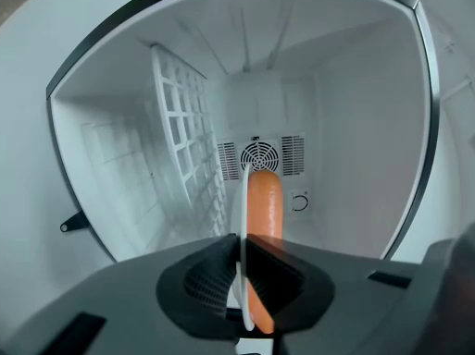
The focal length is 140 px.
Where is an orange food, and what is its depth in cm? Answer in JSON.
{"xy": [264, 201], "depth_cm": 12.9}
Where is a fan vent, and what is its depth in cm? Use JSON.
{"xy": [262, 154], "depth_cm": 29.7}
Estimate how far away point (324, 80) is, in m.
0.213
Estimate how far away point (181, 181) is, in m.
0.140
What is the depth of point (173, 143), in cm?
13.1
